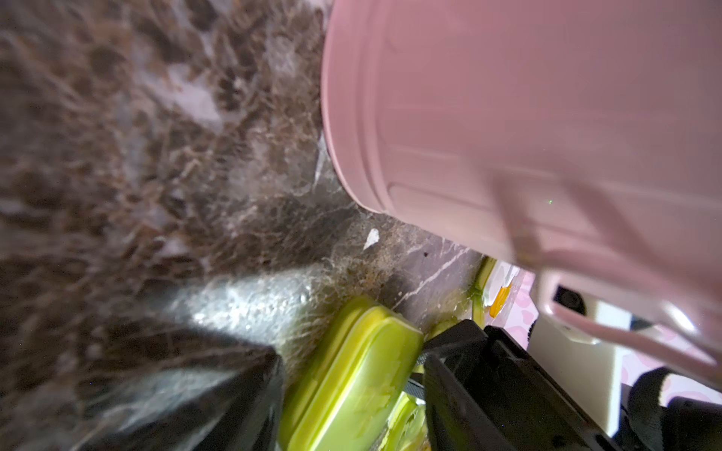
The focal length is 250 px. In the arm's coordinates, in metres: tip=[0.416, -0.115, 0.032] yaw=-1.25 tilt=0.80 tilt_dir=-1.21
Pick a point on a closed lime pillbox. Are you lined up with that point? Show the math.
Closed lime pillbox: pixel (352, 386)
Spot straight below the gripper: (336, 352)
Offset right in the picture ≈ 0.002 m
Offset up in the picture ≈ -0.013 m
Picture right, in the arm's axes = (cos(yaw), sin(yaw)) = (cos(-1.25), sin(-1.25)) = (0.315, -0.949)
Picture up, in the arm's axes = (-sin(yaw), cos(yaw)) = (0.949, 0.315)
Move = offset right · picture right + offset up · picture up = 0.002 · (0.315, -0.949) + (-0.013) · (0.949, 0.315) = (-0.012, -0.006) m
New position = tip + move = (0.416, -0.115) + (-0.012, -0.006) = (0.404, -0.121) m
Distance to move = √((-0.012)² + (-0.006)²) = 0.013 m
Lined up (within 0.02 m)? 0.013 < 0.02, so yes
